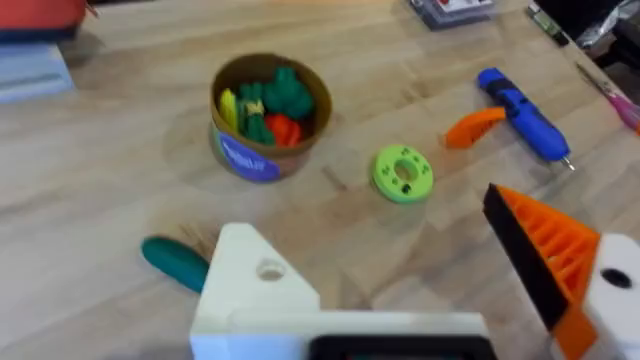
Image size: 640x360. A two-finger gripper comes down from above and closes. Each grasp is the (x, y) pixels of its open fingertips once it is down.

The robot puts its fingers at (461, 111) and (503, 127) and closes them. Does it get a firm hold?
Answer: Yes

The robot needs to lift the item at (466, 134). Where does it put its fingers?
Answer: [[457, 114], [503, 127]]

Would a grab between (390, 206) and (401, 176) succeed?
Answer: Yes

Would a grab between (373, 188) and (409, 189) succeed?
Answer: No

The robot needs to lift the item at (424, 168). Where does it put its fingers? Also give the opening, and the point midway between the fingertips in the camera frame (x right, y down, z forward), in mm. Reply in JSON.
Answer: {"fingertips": [[398, 172], [422, 210]], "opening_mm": 66, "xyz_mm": [134, 11, 522]}

